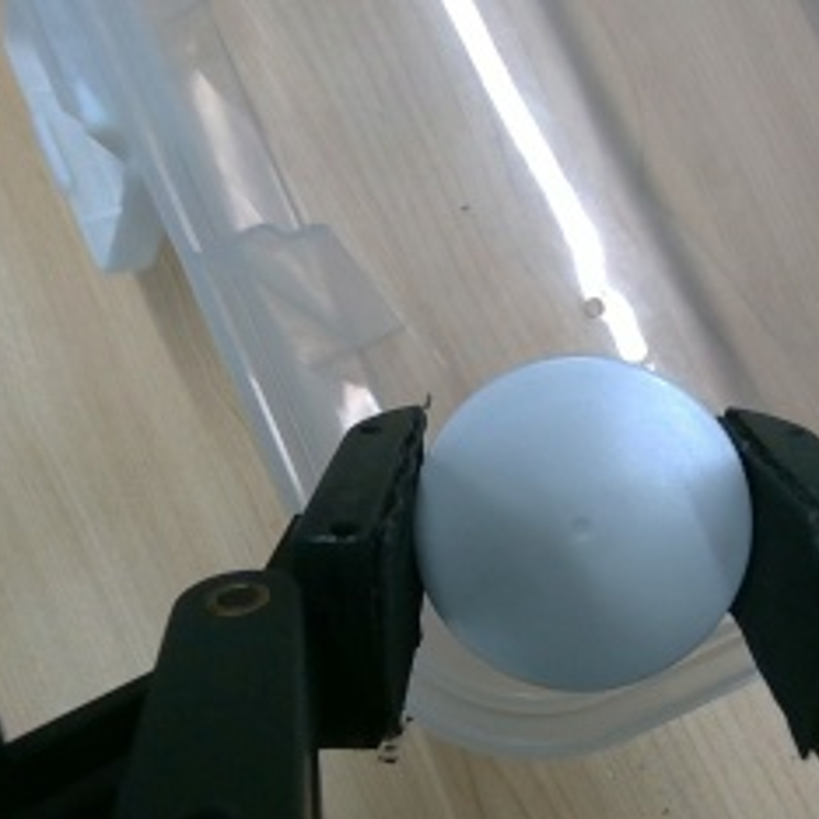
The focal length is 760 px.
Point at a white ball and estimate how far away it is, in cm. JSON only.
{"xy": [582, 516], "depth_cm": 8.5}
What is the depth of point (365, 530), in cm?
7.3
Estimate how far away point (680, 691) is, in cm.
21.2
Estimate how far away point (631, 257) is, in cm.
22.5
